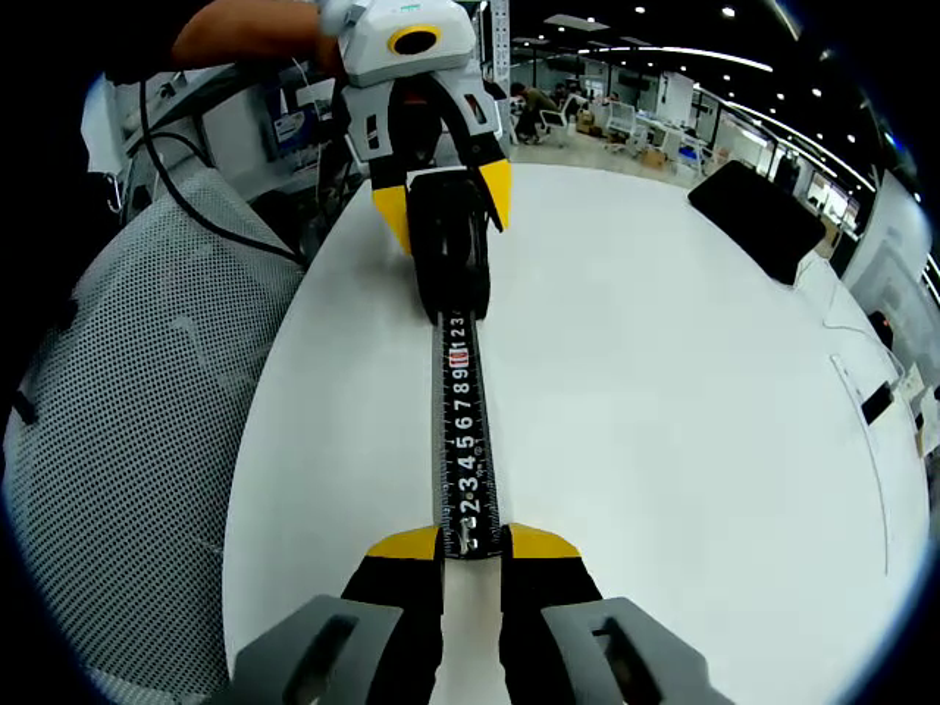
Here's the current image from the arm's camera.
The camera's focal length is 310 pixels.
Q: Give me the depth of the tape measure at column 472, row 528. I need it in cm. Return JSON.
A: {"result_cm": 11.3}
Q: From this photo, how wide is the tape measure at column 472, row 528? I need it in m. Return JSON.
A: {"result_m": 0.022}
